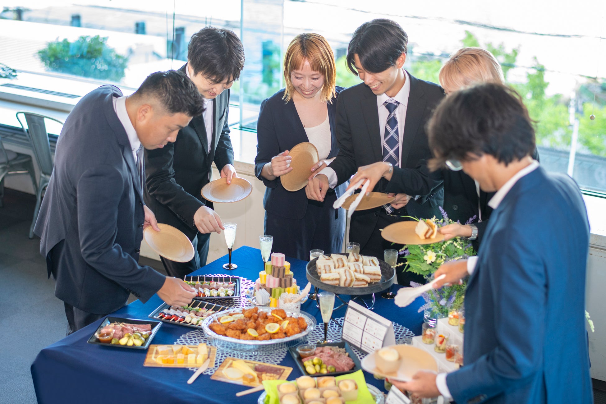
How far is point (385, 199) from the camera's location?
2.19m

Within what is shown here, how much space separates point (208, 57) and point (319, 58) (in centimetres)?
52

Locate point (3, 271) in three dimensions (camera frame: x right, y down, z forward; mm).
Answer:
(-2362, 550, 4008)

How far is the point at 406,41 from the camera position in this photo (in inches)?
87.6

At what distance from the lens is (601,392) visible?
280cm

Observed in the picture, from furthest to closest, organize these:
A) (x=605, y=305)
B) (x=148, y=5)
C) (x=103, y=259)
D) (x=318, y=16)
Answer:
1. (x=148, y=5)
2. (x=318, y=16)
3. (x=605, y=305)
4. (x=103, y=259)

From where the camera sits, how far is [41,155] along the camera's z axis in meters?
4.32

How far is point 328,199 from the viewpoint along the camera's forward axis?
259 centimetres

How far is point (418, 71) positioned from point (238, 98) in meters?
1.69

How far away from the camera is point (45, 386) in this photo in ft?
5.37

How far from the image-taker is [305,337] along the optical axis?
5.66 feet

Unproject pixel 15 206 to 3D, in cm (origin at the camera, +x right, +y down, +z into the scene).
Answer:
(-297, 4, 524)

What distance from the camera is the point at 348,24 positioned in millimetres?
3592

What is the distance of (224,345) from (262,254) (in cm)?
66

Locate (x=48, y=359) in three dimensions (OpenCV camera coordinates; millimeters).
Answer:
(-803, 498, 1604)

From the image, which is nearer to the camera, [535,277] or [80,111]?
[535,277]

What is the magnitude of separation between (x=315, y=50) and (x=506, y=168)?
1.49m

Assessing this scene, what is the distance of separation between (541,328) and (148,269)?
1.29 metres

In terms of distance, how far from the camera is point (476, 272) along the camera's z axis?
3.83ft

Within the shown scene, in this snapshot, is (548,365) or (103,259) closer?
(548,365)

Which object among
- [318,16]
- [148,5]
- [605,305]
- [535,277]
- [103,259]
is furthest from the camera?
[148,5]

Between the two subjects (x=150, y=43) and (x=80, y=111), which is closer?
(x=80, y=111)

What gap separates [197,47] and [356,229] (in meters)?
1.11
